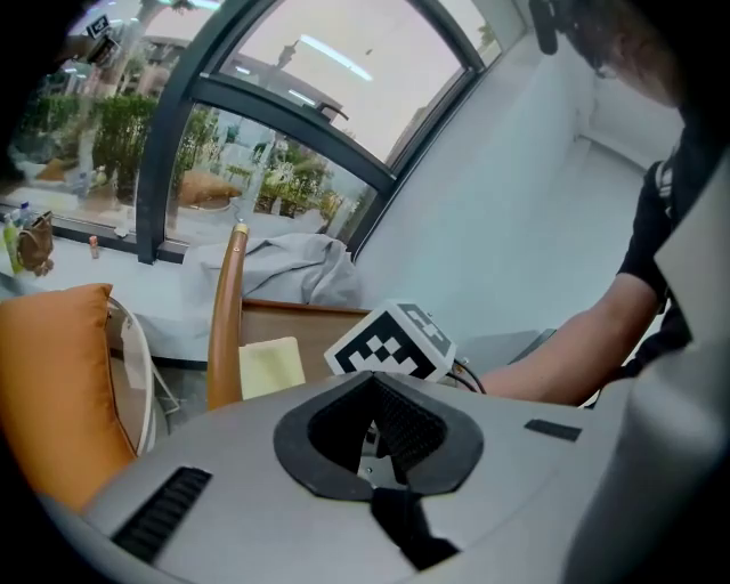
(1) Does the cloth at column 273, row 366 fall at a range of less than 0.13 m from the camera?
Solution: No
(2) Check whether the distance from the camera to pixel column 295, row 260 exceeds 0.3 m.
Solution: Yes
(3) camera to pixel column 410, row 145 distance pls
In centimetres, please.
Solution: About 61.0 cm
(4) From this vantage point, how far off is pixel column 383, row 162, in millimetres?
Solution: About 664 mm
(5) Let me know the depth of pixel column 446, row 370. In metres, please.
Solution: About 0.095 m
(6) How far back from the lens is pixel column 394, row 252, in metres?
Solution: About 0.712 m
